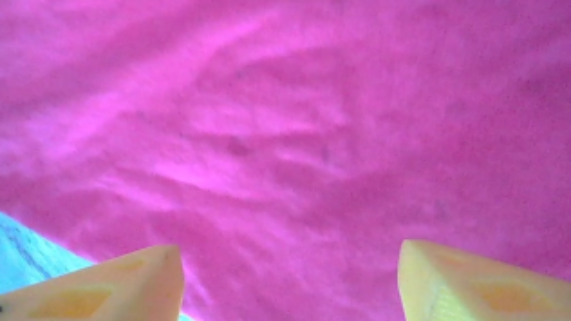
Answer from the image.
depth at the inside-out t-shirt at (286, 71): 17 cm
